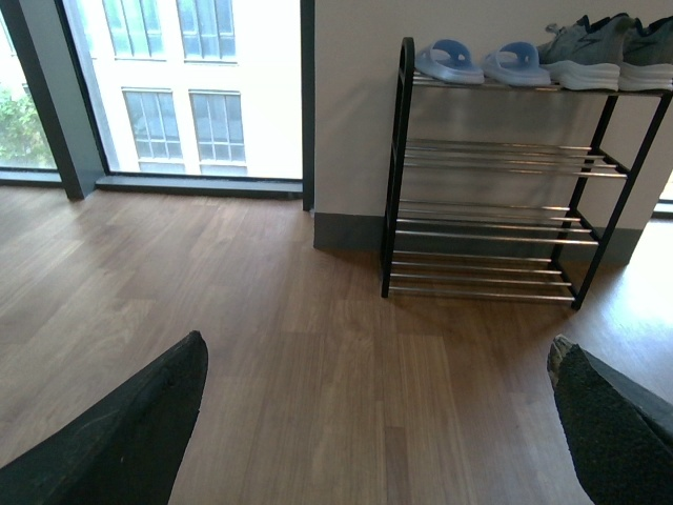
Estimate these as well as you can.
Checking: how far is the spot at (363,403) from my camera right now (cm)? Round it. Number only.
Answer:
78
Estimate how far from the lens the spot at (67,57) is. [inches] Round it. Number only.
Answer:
55
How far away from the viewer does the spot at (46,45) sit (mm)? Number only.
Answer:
1318
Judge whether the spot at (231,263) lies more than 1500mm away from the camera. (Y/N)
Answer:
N
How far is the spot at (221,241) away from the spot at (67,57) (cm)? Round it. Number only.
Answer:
84
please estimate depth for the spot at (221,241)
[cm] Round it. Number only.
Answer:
127
